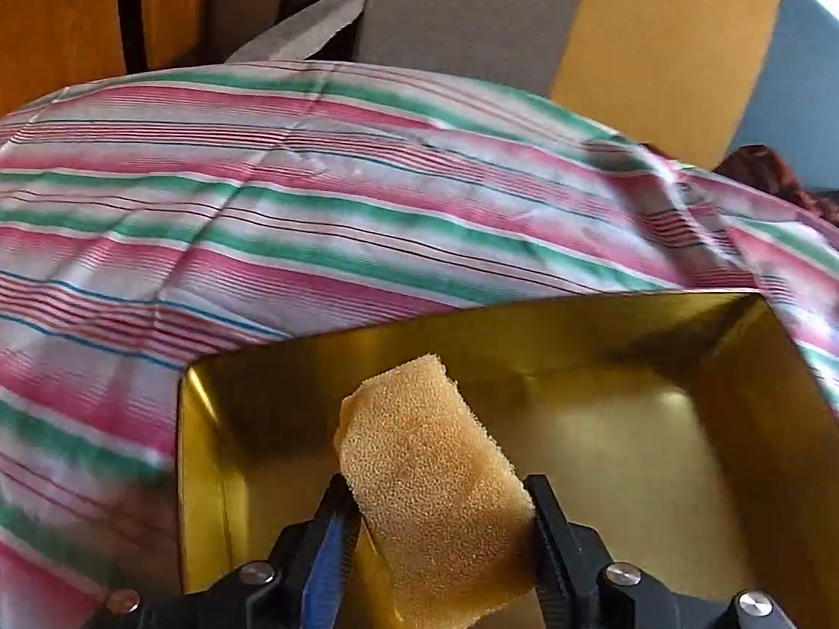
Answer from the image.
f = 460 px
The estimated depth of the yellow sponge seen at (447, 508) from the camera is 9.8 centimeters.
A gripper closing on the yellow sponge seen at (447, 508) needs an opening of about 3.6 centimeters.
